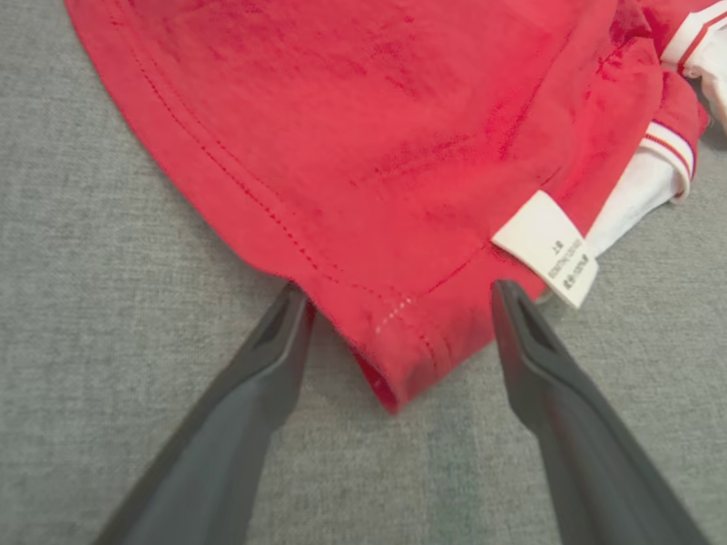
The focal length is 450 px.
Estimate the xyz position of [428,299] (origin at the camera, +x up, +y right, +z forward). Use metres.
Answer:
(-0.007, 0.017, 0.114)

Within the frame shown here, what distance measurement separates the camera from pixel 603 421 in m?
0.067

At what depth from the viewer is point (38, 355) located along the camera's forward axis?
96 millimetres

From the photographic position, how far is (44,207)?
0.112m

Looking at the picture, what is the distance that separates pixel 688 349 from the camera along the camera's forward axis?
0.144 m

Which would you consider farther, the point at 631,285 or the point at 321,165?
the point at 631,285

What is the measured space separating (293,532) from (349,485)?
1.5 cm

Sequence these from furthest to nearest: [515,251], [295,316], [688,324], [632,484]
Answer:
[688,324]
[515,251]
[295,316]
[632,484]

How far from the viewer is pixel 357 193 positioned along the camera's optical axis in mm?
126

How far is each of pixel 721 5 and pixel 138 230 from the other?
335mm

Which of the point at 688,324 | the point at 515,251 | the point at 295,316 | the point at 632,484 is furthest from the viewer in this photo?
the point at 688,324

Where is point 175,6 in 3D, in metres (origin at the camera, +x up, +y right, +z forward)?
(0.088, -0.062, 0.147)

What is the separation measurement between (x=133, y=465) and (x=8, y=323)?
4.2cm

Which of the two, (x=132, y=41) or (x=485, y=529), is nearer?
(x=485, y=529)

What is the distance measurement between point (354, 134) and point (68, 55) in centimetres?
9.3

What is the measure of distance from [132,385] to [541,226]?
0.378 feet

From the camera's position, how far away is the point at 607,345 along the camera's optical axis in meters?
0.135

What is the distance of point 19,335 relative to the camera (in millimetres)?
97

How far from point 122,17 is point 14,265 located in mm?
95

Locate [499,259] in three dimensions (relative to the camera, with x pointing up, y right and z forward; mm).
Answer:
(4, 40, 127)

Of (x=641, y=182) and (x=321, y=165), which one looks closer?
(x=321, y=165)

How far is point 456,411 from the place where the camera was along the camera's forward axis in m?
0.114

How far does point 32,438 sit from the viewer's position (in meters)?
0.089
